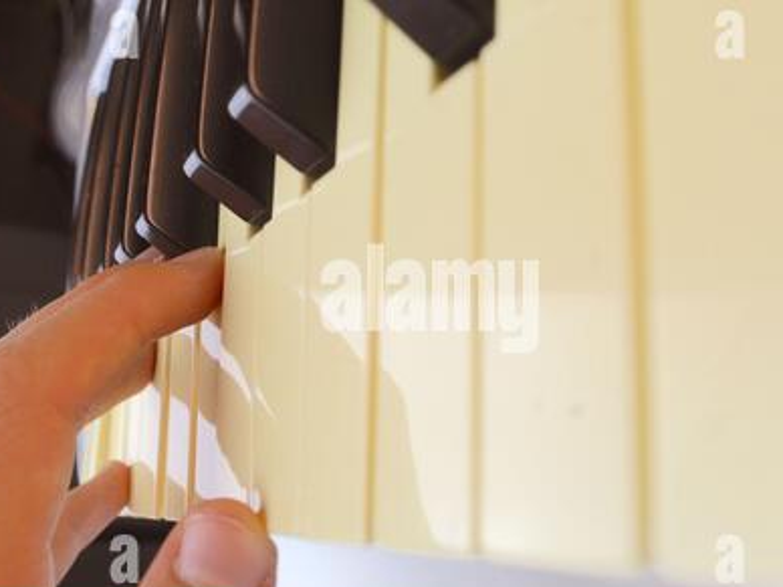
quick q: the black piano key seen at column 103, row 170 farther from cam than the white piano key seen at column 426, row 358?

Yes.

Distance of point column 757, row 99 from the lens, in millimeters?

141

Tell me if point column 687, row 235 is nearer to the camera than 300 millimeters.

Yes.

